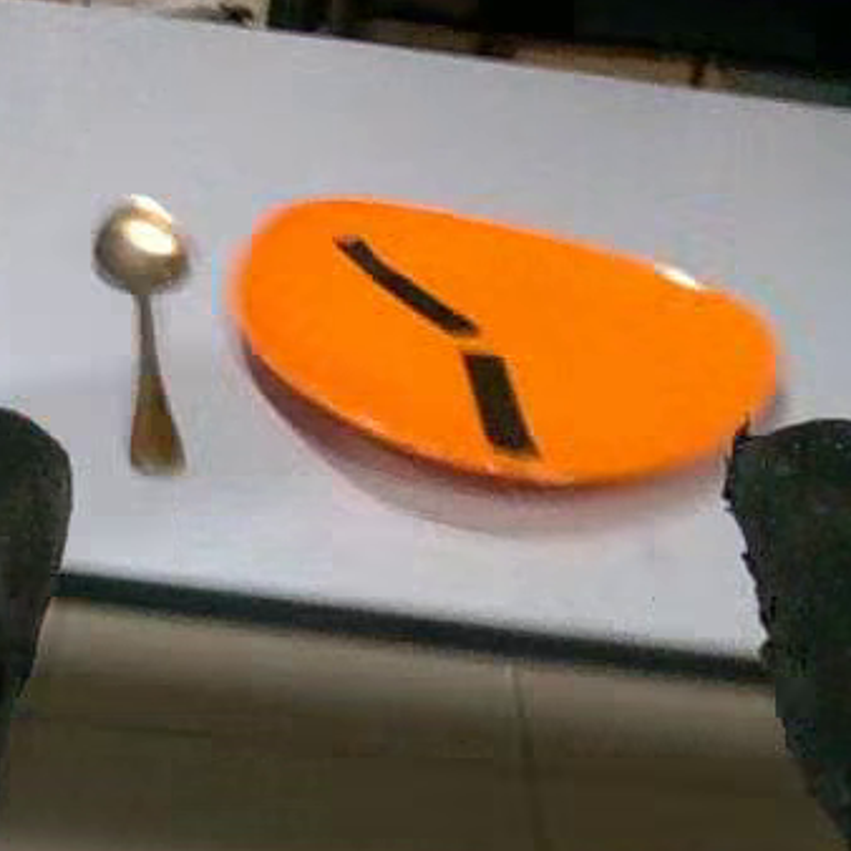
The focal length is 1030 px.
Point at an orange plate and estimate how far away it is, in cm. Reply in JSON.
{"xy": [497, 343], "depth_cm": 39.5}
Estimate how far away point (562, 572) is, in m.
0.299
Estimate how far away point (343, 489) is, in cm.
32.0
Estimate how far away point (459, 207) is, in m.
0.529
